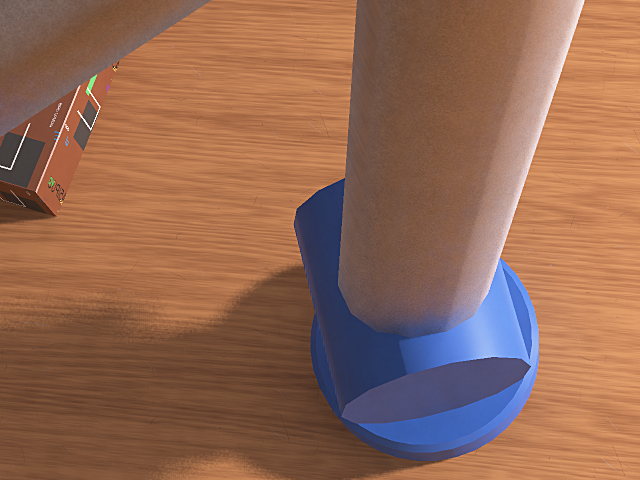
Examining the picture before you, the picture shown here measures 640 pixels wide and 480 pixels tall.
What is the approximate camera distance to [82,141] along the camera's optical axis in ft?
3.74

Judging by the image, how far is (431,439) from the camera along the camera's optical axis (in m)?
1.02

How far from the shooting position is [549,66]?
614 mm

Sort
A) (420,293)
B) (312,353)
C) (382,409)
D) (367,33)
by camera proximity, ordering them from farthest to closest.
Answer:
(312,353) → (382,409) → (420,293) → (367,33)

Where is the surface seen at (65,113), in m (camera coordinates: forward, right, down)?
(1.105, -0.165, -0.082)

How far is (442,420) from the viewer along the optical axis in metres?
1.02

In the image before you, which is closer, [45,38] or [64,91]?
[45,38]

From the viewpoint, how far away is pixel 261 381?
3.547 ft

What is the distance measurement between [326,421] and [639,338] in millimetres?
202

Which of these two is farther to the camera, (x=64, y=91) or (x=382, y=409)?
(x=382, y=409)

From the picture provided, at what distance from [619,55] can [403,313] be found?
344mm

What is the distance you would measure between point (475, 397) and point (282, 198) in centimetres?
22.3

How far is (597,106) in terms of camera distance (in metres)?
1.11

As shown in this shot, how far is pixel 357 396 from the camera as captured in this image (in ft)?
2.96

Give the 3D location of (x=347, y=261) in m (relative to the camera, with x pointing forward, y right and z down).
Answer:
(0.853, 0.014, 0.011)

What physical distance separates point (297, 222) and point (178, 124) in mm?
218

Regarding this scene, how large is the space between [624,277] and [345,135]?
0.21m

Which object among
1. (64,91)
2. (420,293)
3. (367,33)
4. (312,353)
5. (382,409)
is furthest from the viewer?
(312,353)

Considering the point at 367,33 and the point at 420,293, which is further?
the point at 420,293

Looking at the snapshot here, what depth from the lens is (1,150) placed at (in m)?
1.10

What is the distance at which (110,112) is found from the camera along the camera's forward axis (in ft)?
3.79

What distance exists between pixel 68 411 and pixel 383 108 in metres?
0.51

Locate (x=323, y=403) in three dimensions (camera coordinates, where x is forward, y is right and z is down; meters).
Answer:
(1.071, 0.002, 0.103)
